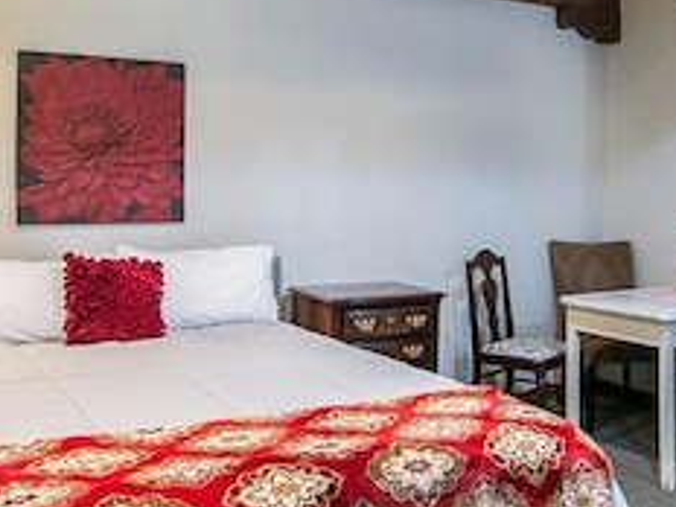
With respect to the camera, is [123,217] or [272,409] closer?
[272,409]

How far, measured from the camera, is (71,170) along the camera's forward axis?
3616 mm

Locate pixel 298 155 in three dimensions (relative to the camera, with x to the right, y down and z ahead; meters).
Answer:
(-0.21, -0.52, 4.21)

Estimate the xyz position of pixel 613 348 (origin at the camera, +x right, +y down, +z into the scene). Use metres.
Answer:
(1.44, 0.48, 4.35)

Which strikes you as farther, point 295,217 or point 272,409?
point 295,217

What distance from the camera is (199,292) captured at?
140 inches

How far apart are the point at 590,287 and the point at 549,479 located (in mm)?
3178

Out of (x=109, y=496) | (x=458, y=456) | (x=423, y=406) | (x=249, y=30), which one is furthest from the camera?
(x=249, y=30)

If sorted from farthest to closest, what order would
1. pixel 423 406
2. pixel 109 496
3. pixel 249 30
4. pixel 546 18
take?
pixel 546 18 → pixel 249 30 → pixel 423 406 → pixel 109 496

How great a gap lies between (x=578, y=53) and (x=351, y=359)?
3.11m

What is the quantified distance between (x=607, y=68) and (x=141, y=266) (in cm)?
336

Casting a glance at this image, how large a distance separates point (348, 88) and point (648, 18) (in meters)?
1.98

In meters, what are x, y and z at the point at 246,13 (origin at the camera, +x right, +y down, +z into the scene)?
(-0.46, -1.21, 4.02)

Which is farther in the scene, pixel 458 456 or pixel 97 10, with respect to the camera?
pixel 97 10

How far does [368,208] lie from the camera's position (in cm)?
446

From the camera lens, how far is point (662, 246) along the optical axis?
16.1ft

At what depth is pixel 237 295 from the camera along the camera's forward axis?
3635mm

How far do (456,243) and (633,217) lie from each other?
120 centimetres

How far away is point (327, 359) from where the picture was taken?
290 centimetres

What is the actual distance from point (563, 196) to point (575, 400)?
5.14ft

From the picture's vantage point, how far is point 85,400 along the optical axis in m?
2.37

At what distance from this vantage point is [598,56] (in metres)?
5.18

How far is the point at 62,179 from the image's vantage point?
360cm
